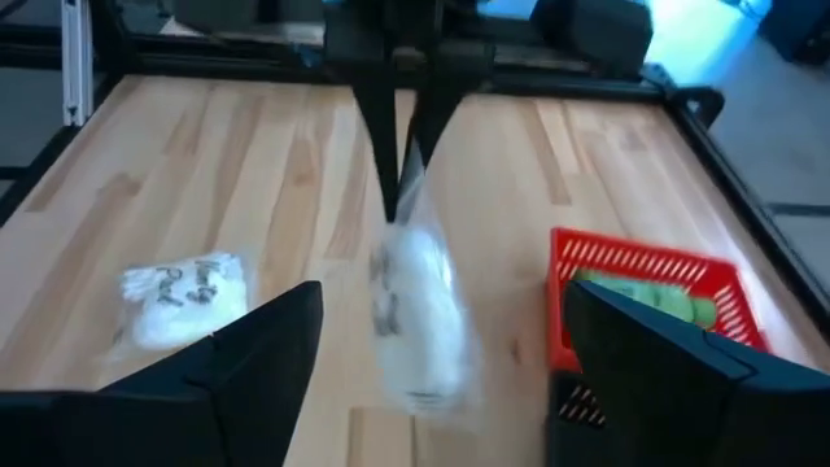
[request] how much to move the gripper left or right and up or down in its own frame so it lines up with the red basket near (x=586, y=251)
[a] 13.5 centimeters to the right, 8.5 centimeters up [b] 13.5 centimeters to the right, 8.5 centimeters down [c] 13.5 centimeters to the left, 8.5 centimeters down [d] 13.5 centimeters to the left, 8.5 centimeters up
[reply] b
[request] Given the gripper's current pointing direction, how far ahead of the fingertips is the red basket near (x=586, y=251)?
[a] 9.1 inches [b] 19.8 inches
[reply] a
